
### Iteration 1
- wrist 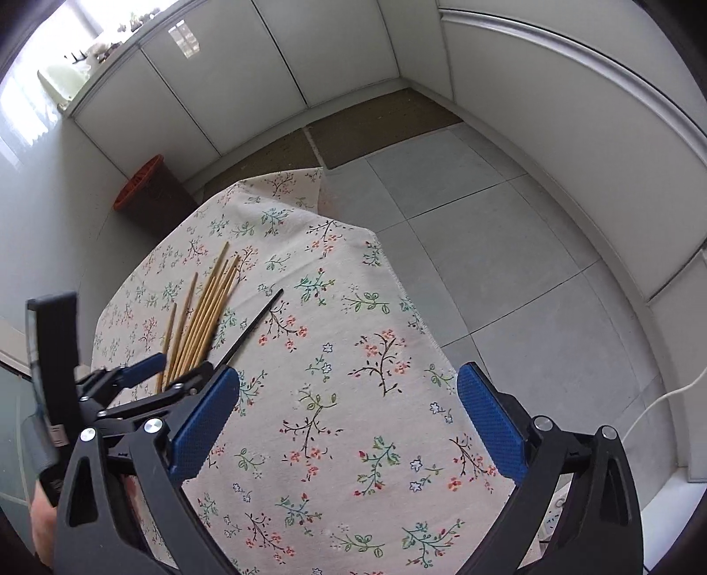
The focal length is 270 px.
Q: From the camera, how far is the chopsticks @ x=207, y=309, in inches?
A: 12.1
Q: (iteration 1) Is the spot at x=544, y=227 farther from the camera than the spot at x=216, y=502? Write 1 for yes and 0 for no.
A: 1

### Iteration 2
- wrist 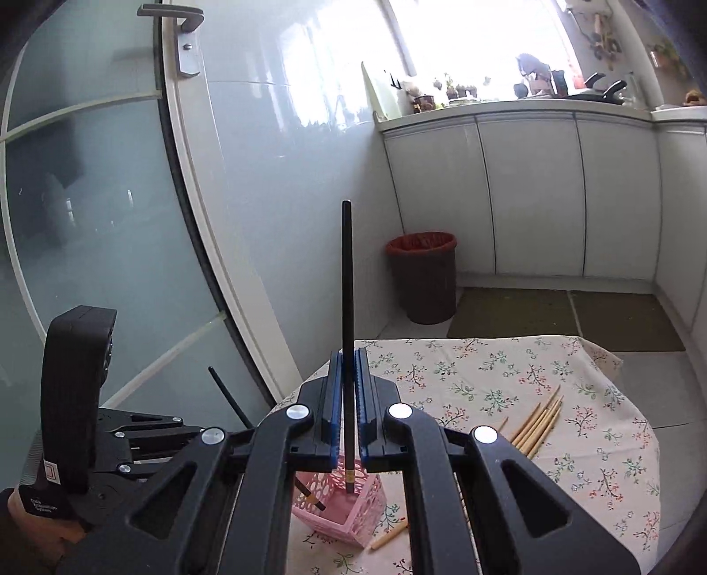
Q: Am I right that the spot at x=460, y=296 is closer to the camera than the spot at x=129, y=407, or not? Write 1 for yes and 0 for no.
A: 0
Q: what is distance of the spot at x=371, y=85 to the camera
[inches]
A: 35.4

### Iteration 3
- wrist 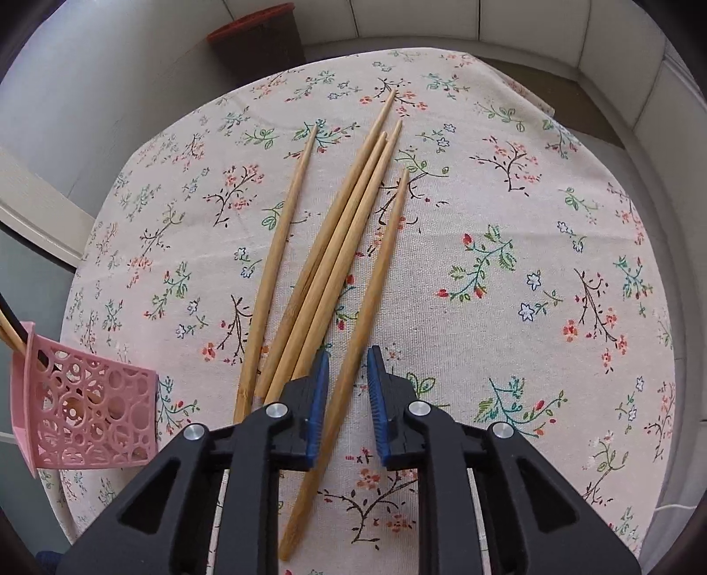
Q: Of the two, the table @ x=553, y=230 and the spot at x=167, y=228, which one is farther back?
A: spot at x=167, y=228
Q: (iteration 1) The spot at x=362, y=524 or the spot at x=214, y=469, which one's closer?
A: spot at x=362, y=524
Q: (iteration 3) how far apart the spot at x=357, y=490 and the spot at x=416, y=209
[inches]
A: 5.9
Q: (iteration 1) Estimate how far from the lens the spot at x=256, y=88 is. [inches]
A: 29.2
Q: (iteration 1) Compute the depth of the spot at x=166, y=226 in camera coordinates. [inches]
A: 32.2
